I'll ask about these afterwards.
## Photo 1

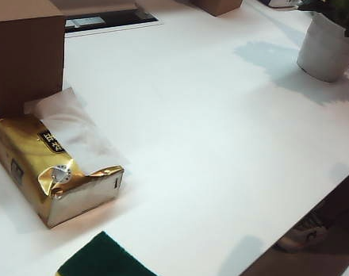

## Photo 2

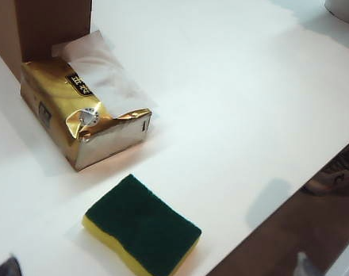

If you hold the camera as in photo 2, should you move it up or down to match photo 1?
Up.
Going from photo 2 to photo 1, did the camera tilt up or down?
Up.
